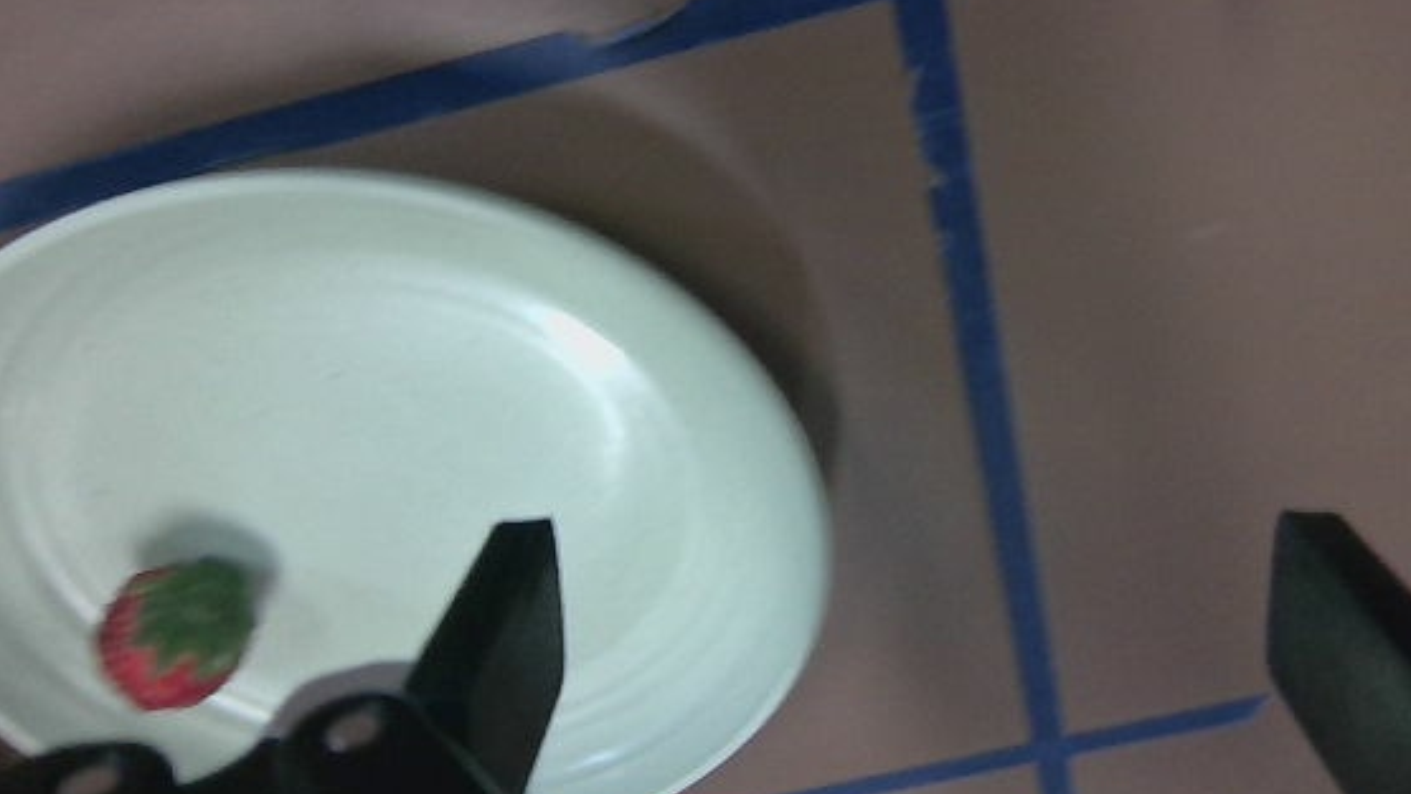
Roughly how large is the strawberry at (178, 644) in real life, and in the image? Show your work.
Physical size ≈ 3.0 cm
Edges: (163, 566), (190, 703)
Size in the image = √((190 - 163)² + (703 - 566)²) = 140 px
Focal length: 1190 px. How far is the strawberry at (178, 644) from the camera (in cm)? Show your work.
Distance = focal length · physical size / size in the image = 1190 · 3.0 / 140 = 25.5 cm
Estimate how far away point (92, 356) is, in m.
0.23
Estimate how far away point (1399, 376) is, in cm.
27.1
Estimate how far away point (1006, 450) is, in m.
0.28
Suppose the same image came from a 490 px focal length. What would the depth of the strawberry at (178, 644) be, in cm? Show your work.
Distance = focal length · physical size / size in the image = 490 · 3.0 / 140 = 10.5 cm
